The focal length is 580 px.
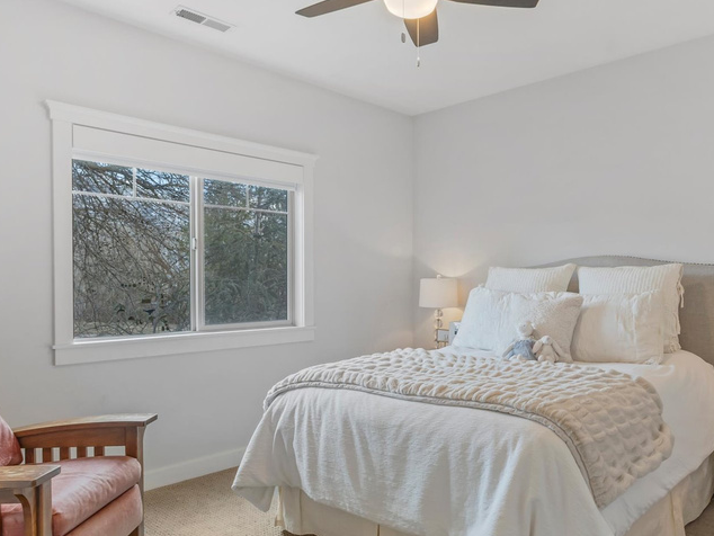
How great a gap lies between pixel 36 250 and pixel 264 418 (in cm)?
150

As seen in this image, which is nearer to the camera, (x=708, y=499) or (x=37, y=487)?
(x=37, y=487)

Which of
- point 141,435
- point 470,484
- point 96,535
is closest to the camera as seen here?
point 470,484

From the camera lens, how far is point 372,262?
476cm

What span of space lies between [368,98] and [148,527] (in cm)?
333

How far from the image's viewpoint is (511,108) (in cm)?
435

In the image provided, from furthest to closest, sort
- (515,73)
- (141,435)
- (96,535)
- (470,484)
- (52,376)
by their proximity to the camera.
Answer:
(515,73), (52,376), (141,435), (96,535), (470,484)

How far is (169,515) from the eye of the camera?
10.1 feet

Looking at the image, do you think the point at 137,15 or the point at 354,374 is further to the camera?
the point at 137,15

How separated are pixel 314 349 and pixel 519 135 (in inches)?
87.9

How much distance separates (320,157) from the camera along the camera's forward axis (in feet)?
14.5

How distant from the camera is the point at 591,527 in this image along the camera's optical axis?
1616 mm

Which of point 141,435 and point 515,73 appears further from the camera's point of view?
point 515,73

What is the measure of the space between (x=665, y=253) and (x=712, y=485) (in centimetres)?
138

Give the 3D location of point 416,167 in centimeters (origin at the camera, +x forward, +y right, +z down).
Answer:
(508, 54, -88)

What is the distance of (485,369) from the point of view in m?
2.52

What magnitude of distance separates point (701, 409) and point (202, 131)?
10.7 ft

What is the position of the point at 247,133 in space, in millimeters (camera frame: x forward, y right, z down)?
(4025, -715, -899)

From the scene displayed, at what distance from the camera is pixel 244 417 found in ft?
13.0

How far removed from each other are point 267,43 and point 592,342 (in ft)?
8.60

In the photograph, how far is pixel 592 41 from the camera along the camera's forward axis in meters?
3.41

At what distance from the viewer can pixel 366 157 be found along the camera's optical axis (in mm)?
4738

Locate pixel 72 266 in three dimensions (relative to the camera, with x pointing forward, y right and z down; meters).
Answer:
(3.28, -1.49, 0.00)
